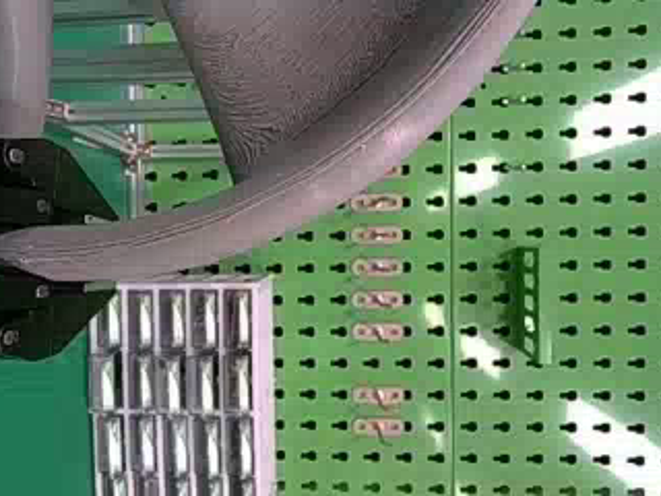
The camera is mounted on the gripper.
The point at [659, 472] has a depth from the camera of 0.70 m.
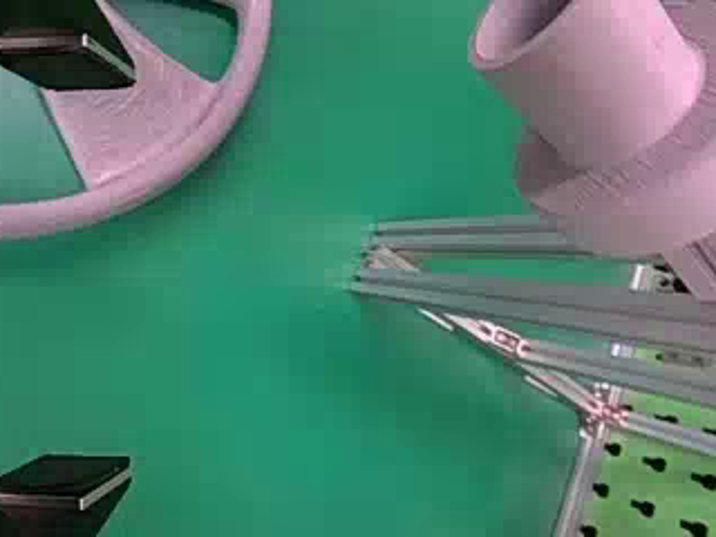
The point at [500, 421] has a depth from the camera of 0.49 m.
